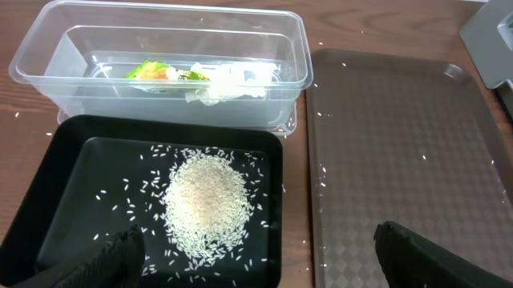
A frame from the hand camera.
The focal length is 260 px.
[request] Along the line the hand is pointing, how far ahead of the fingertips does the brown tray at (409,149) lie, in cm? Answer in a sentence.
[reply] For the fingertips to be even with the brown tray at (409,149), the arm must advance 27.4 cm.
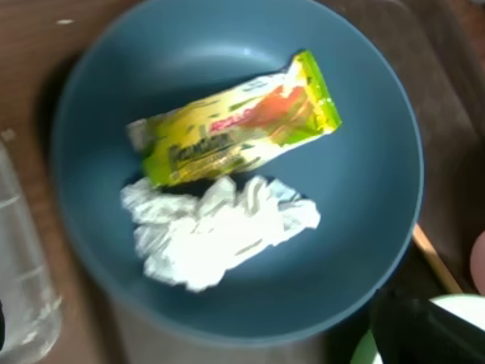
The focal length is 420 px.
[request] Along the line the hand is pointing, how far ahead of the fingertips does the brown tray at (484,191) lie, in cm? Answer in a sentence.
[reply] For the fingertips to be even with the brown tray at (484,191), the arm must advance 17.5 cm.
